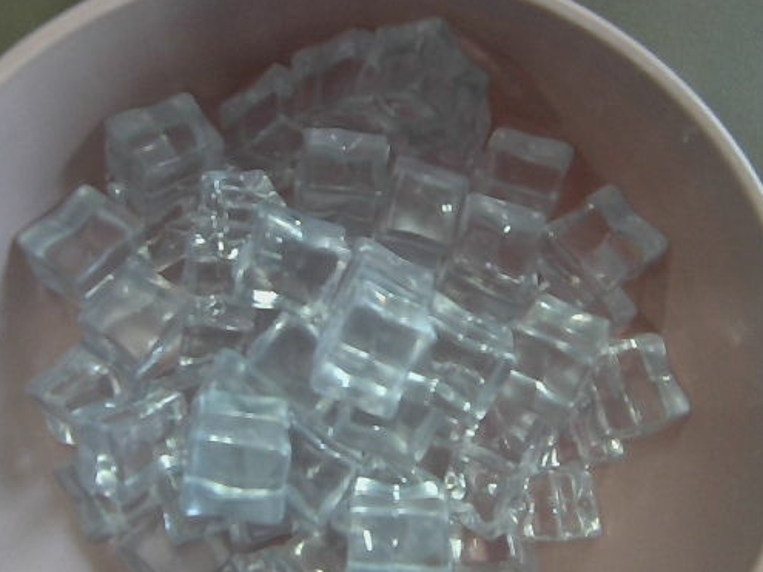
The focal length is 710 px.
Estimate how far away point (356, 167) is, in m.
0.182
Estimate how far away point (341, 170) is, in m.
0.182
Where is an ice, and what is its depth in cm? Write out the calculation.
Position in the image: (82, 241)
Edges: (38, 278), (117, 205)
Apparent span = sqrt((117 - 38)**2 + (278 - 205)**2) = 108 px
Physical span ~ 2.8 cm
Distance from the camera = focal length * physical span / apparent span = 710 * 2.8 / 108 = 18.4 cm
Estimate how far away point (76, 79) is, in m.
0.149
